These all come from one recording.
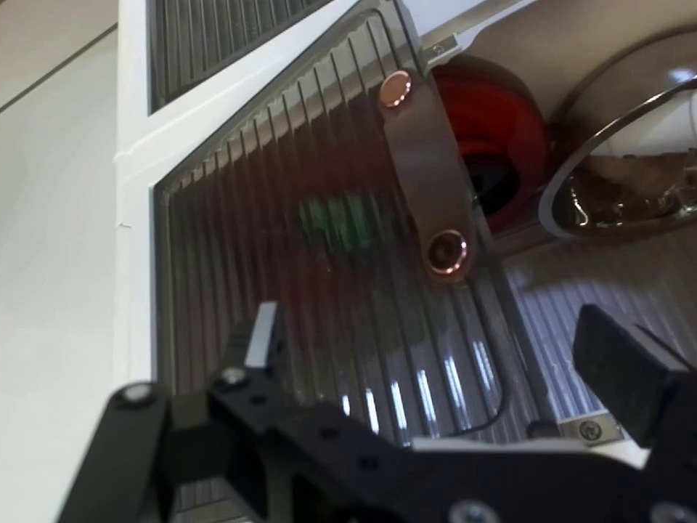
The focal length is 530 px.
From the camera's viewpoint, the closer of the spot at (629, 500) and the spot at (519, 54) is the spot at (629, 500).
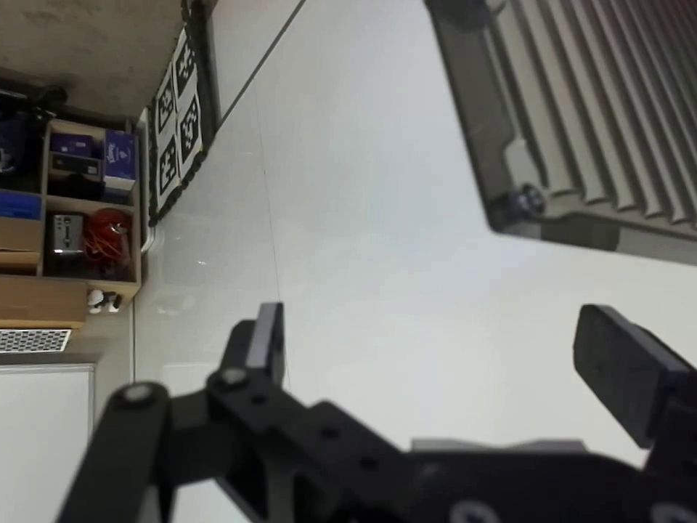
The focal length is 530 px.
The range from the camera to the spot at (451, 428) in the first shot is 8 inches.
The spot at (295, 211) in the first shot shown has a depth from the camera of 11 inches.
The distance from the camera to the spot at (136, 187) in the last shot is 94 inches.
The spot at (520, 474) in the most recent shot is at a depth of 4 inches.
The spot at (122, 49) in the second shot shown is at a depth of 85 inches.
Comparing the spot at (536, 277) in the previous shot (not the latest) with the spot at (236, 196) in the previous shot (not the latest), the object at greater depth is the spot at (536, 277) in the previous shot (not the latest).
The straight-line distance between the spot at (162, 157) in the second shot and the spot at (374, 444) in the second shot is 88 inches.
